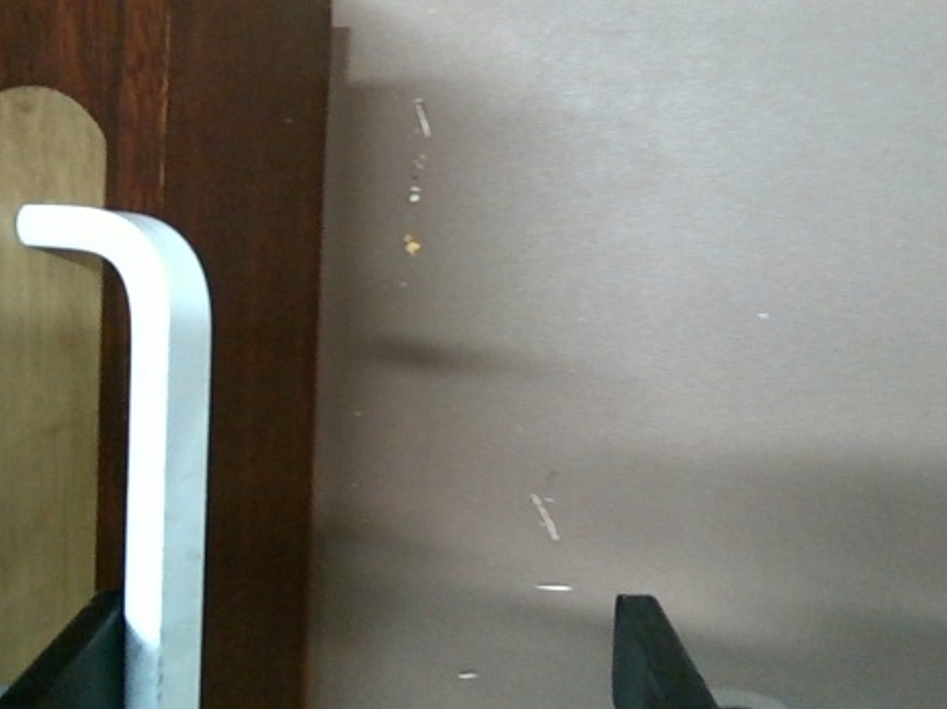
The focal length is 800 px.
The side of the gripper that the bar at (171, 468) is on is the left.
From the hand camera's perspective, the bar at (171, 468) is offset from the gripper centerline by 3.9 centimetres up.
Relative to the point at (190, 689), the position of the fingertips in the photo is higher.
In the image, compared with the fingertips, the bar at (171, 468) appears higher.
